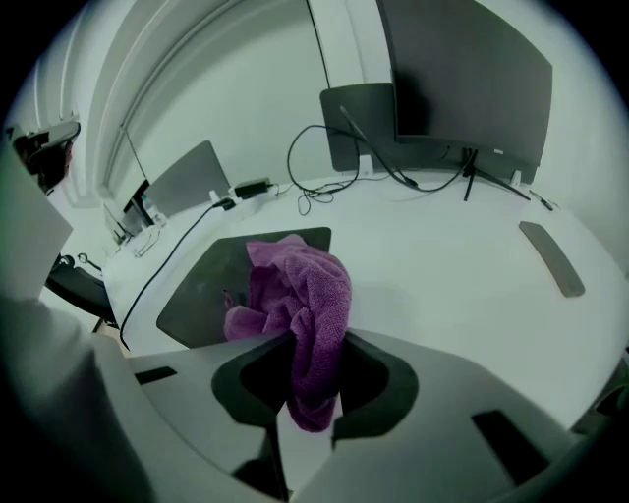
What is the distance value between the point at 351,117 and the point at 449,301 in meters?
0.47

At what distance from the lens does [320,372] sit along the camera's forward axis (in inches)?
2.89

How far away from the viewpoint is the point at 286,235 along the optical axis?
0.26m

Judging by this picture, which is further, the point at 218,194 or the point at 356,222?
the point at 218,194

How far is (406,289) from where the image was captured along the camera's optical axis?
0.470 ft

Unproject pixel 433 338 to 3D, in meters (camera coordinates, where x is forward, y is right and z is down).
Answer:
(0.102, 0.104, 0.079)

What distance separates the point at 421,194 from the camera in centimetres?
28.2

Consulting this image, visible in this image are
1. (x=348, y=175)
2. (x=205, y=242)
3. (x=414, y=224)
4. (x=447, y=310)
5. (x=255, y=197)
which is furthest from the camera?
(x=348, y=175)

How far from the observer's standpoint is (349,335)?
87 mm

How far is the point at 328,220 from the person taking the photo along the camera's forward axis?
0.27 m

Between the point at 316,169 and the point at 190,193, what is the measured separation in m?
0.66

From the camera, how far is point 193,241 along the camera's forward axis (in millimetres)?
342

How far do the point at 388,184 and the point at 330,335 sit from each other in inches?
15.25

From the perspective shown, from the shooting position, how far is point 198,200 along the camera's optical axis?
60.7 centimetres

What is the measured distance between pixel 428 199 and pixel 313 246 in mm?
264

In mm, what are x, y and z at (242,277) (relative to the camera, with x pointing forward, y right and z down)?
(194, -106, 37)
